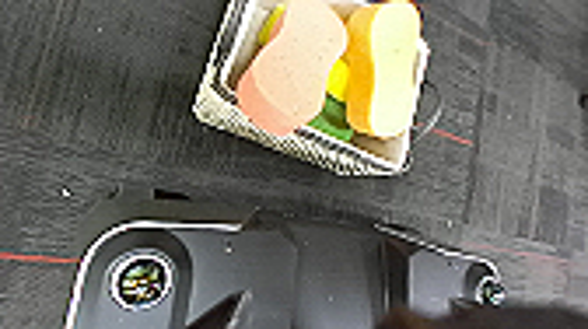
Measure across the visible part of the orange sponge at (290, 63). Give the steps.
Real size: about 9.9 cm
Opposite edges: (265, 47), (324, 85)
Size in pixels = sqrt((324 - 265)^2 + (85 - 47)^2) = 70 px
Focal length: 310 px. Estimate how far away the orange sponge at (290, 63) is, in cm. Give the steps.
Depth = focal length * real size / size in pixels = 310 * 9.9 / 70 = 43.8 cm
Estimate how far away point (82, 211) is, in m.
0.524
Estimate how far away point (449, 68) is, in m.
0.919
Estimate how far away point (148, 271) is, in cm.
30.5
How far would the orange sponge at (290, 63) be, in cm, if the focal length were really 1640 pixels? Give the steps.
Depth = focal length * real size / size in pixels = 1640 * 9.9 / 70 = 231.9 cm
